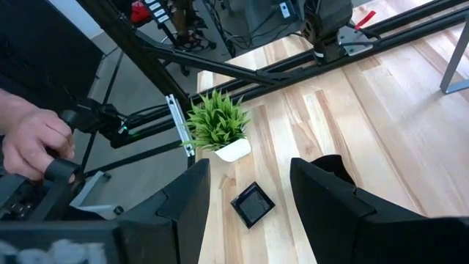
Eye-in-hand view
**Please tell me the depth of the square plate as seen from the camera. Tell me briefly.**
43.2 centimeters from the camera.

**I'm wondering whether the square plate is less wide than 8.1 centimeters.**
yes

